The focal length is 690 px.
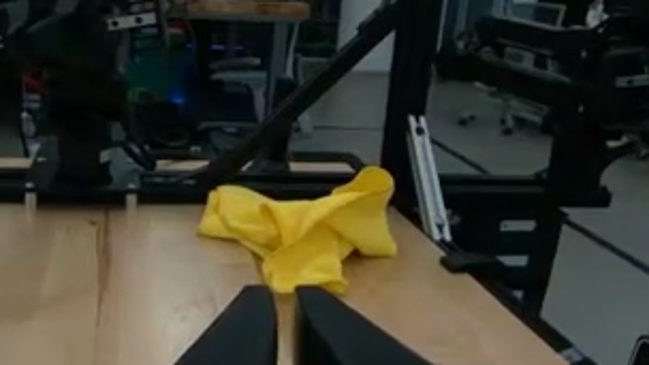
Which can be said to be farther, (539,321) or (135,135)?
(135,135)

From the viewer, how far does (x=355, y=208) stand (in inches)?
25.53

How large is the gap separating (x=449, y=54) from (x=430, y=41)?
118 mm

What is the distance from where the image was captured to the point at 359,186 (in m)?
0.660

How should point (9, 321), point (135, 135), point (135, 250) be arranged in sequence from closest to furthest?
point (9, 321)
point (135, 250)
point (135, 135)

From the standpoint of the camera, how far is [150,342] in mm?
477

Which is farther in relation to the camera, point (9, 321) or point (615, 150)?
point (615, 150)

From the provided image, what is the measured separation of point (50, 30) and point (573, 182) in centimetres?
63.0

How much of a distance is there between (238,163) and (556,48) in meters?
0.411

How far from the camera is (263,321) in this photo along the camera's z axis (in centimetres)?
8.9

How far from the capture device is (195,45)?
3.293 metres

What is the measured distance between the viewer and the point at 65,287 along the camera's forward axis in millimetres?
541

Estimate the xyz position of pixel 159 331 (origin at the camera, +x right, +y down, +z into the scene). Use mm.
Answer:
(-121, 109, 491)

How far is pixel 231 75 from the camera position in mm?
3306

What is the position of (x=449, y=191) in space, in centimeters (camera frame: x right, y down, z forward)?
(14.3, 1.1, 84.0)

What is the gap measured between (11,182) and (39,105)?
108 mm

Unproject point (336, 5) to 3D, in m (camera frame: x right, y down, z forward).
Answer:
(0.070, -1.367, 5.458)

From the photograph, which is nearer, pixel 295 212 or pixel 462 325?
pixel 462 325

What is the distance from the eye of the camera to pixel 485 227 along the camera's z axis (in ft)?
2.828

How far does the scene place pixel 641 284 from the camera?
2914 millimetres

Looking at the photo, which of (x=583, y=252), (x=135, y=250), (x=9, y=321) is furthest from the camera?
(x=583, y=252)

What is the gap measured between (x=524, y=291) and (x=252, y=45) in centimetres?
270.1

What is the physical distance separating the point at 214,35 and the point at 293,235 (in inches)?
115.04
